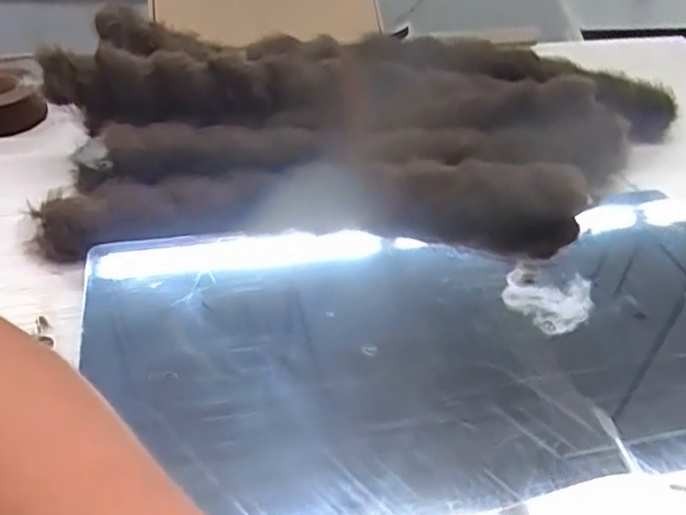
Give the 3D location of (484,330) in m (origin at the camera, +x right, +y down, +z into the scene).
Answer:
(0.090, 0.046, 0.421)

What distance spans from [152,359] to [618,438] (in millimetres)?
267

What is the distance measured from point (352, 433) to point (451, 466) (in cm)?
5.5

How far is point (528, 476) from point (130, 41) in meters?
0.535

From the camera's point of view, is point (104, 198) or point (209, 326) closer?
point (209, 326)

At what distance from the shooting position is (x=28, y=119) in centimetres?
56.1

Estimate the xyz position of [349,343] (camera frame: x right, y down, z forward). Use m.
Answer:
(0.004, 0.052, 0.404)

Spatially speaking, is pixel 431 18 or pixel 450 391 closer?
pixel 450 391

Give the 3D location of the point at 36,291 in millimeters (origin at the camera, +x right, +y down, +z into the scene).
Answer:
(-216, 24, 457)

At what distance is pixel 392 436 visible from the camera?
361 mm

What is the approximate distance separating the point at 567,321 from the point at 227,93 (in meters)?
0.296

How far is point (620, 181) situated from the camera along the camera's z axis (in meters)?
0.575

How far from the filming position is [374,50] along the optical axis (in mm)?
526

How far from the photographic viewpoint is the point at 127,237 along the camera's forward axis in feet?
1.498

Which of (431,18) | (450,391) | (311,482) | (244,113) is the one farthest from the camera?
(431,18)

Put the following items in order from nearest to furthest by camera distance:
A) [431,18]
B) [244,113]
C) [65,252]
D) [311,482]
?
[311,482] < [65,252] < [244,113] < [431,18]

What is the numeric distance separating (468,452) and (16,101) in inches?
18.68

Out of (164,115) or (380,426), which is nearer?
(380,426)

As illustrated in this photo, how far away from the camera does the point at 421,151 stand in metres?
0.491

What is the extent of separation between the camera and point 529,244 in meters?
0.518

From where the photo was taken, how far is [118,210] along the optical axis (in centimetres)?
46.3

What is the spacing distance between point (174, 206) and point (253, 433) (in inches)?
7.43

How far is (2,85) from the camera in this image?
59.9cm
